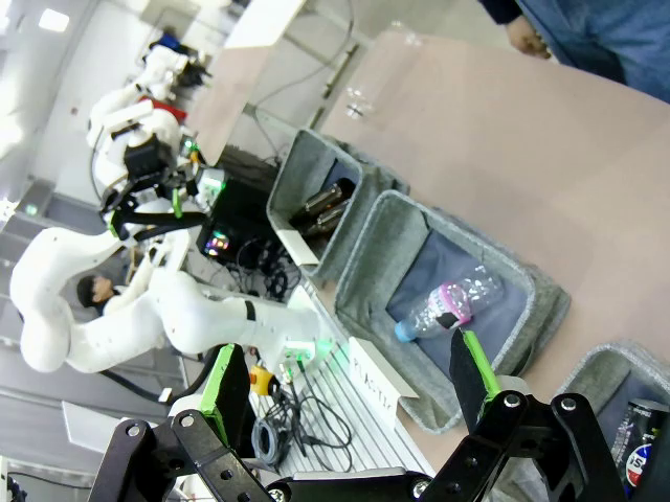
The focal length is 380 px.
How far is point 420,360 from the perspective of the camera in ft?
1.788

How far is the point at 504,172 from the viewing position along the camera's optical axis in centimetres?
52.0

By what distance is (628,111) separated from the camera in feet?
1.226

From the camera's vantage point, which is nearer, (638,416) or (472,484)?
(472,484)

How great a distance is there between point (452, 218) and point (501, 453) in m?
0.525

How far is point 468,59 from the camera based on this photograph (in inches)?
24.51

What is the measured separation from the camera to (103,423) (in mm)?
981

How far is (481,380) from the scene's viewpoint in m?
0.113

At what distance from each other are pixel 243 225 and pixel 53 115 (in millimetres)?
4639

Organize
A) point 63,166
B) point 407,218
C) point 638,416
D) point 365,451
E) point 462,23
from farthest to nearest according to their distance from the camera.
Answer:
point 63,166 → point 462,23 → point 365,451 → point 407,218 → point 638,416

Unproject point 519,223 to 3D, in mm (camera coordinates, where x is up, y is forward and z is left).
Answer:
(50, 484, -255)

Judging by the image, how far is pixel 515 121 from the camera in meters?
0.519

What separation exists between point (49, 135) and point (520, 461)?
6.416m

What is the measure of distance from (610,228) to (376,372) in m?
0.362

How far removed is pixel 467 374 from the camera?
0.125 meters

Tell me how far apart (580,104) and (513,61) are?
165 mm

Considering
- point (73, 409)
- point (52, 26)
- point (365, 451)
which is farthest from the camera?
point (52, 26)

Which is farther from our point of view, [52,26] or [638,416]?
[52,26]

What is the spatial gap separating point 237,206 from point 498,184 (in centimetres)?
167.3

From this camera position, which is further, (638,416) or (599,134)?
(599,134)

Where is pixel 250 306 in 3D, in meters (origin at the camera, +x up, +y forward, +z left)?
(-0.114, 0.901, 0.204)

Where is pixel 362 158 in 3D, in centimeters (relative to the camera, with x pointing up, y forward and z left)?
(21.3, 78.5, -5.8)

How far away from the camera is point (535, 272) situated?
1.403ft
